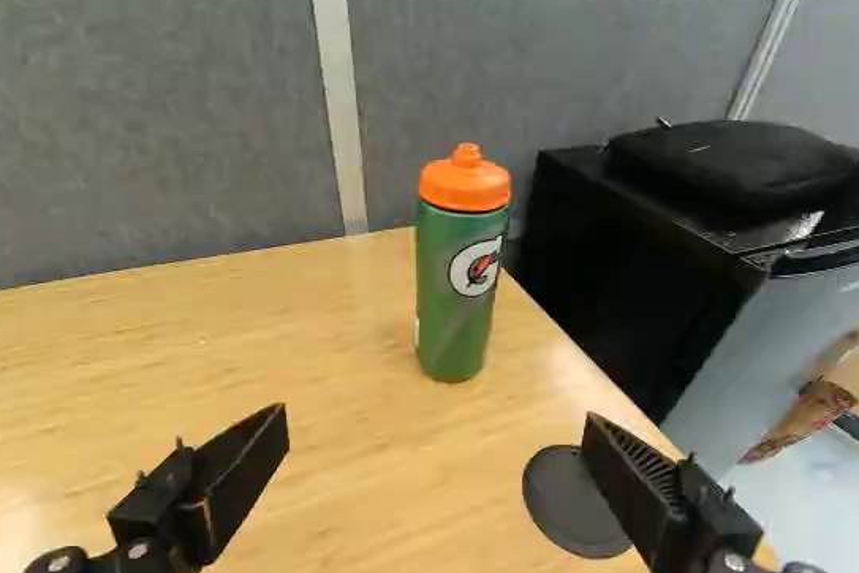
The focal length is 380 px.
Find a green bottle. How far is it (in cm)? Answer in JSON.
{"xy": [453, 333], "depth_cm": 35.5}
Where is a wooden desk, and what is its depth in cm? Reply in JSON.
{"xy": [103, 350], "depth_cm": 42.4}
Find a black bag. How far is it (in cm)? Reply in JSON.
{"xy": [752, 165], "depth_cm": 50.4}
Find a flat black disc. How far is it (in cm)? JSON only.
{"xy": [573, 500], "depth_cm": 31.9}
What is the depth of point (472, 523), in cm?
30.5
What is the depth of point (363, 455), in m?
0.35
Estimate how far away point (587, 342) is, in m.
0.70
